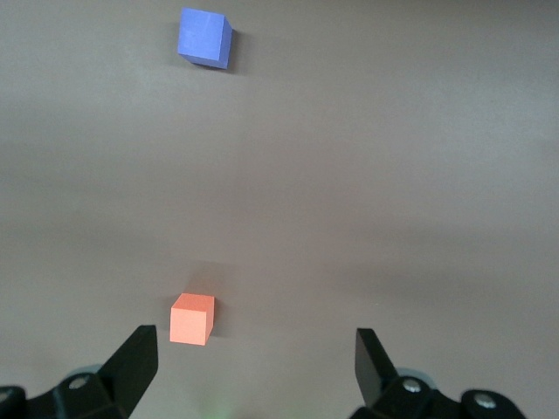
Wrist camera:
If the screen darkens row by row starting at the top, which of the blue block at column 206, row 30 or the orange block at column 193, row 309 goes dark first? the blue block
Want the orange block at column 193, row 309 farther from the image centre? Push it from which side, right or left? right
